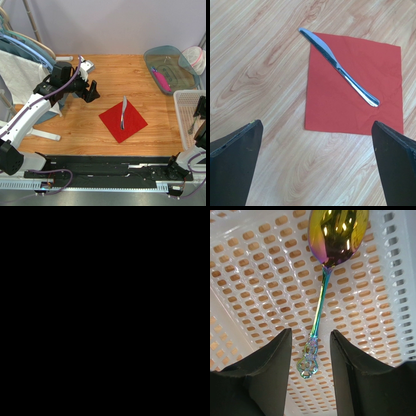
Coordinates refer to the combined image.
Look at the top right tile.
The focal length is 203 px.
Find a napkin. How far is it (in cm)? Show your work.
Pixel: (336, 103)
Opposite edges: (349, 36), (353, 134)
Apparent size = √((353 − 349)² + (134 − 36)²) = 98 px
Actual size ≈ 20.4 cm
Depth = focal length × actual size / apparent size = 203 × 20.4 / 98 = 42.3 cm
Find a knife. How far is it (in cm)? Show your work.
Pixel: (340, 69)
Opposite edges: (303, 28), (377, 106)
Apparent size = √((377 − 303)² + (106 − 28)²) = 108 px
Actual size ≈ 22.1 cm
Depth = focal length × actual size / apparent size = 203 × 22.1 / 108 = 41.5 cm
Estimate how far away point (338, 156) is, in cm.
38.7
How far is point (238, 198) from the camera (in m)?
0.105
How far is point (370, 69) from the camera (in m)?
0.427
